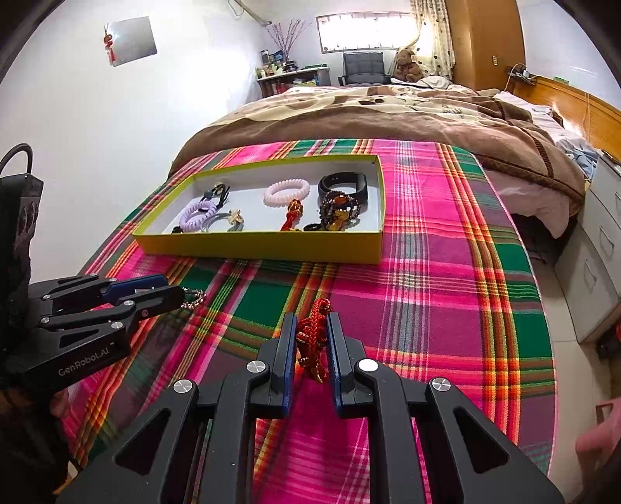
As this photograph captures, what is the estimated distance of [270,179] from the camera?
0.307 metres

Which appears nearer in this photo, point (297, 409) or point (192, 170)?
point (297, 409)

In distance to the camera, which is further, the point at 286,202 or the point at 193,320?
the point at 286,202

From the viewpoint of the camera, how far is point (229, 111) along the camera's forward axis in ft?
6.133

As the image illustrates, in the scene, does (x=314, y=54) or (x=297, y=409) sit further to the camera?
(x=314, y=54)

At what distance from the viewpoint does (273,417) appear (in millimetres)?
66

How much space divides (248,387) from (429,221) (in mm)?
211

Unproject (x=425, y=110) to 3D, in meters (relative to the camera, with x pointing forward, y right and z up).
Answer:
(0.762, 0.486, 0.624)

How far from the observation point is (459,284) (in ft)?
0.507

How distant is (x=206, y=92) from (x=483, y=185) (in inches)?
85.78

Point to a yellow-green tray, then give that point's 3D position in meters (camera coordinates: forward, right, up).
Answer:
[272, 248], at (0.193, -0.030, 0.009)

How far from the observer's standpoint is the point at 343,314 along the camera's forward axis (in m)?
0.158

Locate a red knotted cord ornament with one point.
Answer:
[313, 341]

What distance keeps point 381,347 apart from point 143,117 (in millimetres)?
1799

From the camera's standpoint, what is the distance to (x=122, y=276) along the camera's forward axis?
23.4cm

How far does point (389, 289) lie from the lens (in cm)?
16.6

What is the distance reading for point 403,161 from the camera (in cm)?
30.6

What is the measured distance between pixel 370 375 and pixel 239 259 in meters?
0.171

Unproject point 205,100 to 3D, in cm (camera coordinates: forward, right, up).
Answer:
(157.0, -88.1, 136.3)
